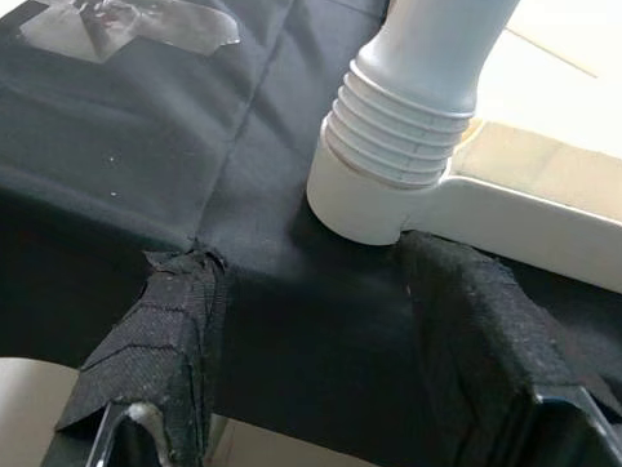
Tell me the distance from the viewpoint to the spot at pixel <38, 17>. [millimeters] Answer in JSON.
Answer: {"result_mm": 286}
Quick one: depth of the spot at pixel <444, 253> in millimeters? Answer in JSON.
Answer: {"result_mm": 87}
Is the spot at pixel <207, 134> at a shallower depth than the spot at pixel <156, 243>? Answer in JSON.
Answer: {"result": false}
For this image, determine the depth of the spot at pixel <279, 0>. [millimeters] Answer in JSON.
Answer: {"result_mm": 373}
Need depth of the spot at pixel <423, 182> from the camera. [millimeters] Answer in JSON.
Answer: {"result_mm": 202}
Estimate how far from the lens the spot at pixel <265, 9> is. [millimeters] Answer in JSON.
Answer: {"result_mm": 358}
